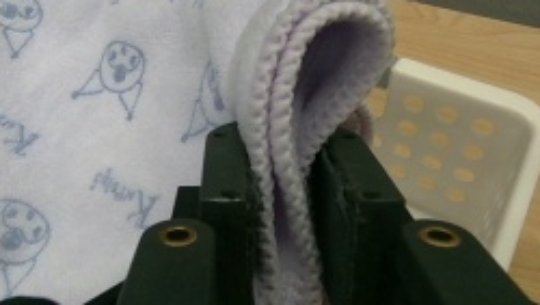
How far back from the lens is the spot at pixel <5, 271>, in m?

Its depth is about 0.105 metres.

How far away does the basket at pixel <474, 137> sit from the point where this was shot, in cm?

About 20.6 centimetres from the camera.

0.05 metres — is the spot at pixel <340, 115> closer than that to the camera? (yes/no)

no

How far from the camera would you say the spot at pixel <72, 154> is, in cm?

The camera is 12.4 centimetres from the spot at pixel <72, 154>.

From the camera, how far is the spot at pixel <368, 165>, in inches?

Its depth is about 3.4 inches.

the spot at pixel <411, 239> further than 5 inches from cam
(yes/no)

no

